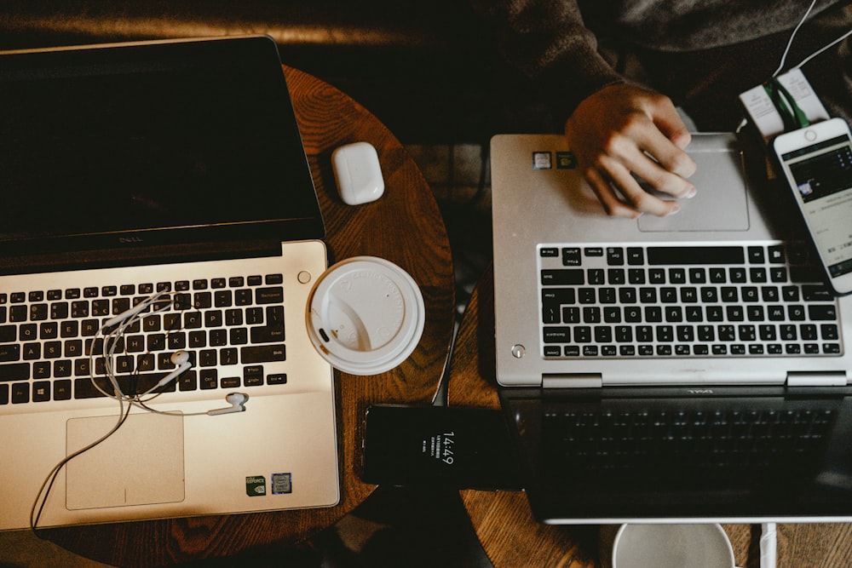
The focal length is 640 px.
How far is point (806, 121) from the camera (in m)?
0.57
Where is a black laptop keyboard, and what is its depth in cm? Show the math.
Pixel: (684, 301)
Edge pixels: (541, 296), (837, 309)
Size in pixels = √((837 - 541)² + (309 - 296)²) = 296 px
Physical size ≈ 26.0 cm
Depth = focal length · physical size / size in pixels = 640 · 26.0 / 296 = 56.2 cm
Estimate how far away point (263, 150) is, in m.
0.48
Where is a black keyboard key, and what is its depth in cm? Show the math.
Pixel: (694, 255)
Edge pixels: (647, 255), (744, 255)
Size in pixels = 744 - 647 = 97 px
Physical size ≈ 8.6 cm
Depth = focal length · physical size / size in pixels = 640 · 8.6 / 97 = 56.7 cm
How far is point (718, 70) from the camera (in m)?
0.75
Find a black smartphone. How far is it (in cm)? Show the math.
Pixel: (438, 447)
Edge pixels: (365, 440), (515, 456)
Size in pixels = √((515 - 365)² + (456 - 440)²) = 151 px
Physical size ≈ 13.2 cm
Depth = focal length · physical size / size in pixels = 640 · 13.2 / 151 = 55.9 cm
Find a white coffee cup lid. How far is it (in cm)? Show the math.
Pixel: (365, 315)
Edge pixels: (334, 366), (396, 266)
Size in pixels = √((396 - 334)² + (366 - 266)²) = 118 px
Physical size ≈ 10.0 cm
Depth = focal length · physical size / size in pixels = 640 · 10.0 / 118 = 54.2 cm
